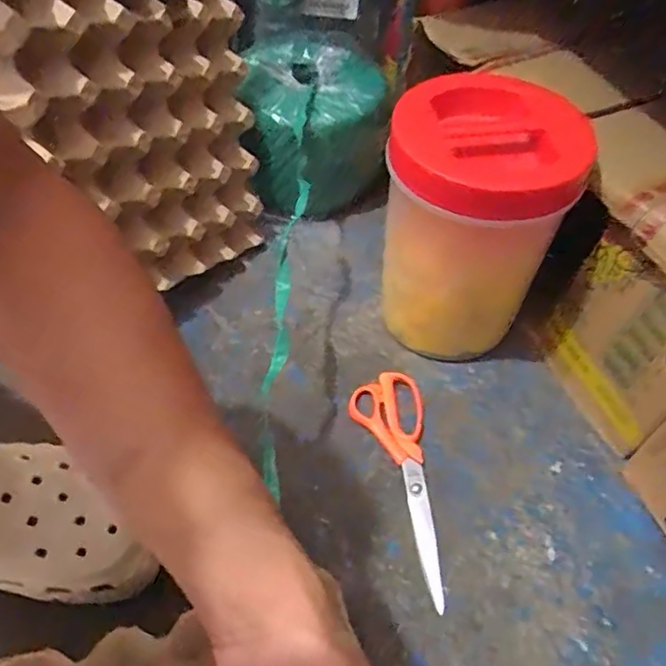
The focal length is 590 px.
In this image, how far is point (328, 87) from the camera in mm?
705

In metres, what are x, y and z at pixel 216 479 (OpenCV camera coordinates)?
(-0.053, 0.066, 0.266)

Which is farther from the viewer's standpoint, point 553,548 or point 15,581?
point 553,548

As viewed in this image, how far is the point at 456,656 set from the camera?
45.1 cm

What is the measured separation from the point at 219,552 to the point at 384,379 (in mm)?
363

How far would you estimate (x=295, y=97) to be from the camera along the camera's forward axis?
66.4cm

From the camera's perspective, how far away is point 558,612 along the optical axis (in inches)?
18.66

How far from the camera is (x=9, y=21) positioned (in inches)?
16.79

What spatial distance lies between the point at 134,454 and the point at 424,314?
14.59 inches

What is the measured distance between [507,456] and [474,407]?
2.31 inches

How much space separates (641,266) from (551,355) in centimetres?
14.3

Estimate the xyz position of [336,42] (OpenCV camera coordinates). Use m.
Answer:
(0.004, -0.375, 0.761)

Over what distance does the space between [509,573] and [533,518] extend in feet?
0.184

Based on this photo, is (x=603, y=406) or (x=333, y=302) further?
(x=333, y=302)

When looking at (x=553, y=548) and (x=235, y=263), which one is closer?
(x=553, y=548)

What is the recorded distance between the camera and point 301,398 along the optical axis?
59.3 cm

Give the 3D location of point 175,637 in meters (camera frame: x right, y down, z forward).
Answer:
(-0.101, 0.196, 0.379)

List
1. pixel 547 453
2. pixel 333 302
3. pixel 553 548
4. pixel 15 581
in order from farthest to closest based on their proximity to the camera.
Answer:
pixel 333 302 → pixel 547 453 → pixel 553 548 → pixel 15 581

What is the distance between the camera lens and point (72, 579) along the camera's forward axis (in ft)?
1.438

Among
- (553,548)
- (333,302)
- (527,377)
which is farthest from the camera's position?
(333,302)

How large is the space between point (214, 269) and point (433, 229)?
288 mm

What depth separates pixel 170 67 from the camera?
0.529 meters

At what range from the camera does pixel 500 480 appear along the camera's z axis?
1.775 ft
